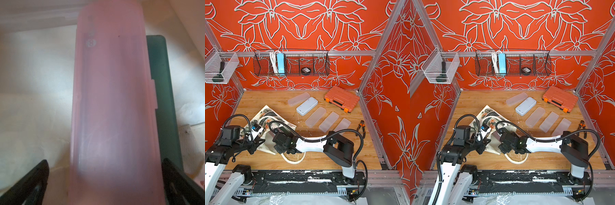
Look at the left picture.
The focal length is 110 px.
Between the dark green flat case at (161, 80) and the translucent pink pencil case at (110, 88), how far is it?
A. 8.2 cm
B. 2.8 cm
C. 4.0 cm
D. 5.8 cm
D. 5.8 cm
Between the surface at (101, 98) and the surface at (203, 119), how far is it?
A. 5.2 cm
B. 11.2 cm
B. 11.2 cm
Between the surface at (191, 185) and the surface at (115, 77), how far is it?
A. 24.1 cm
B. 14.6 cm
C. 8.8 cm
C. 8.8 cm
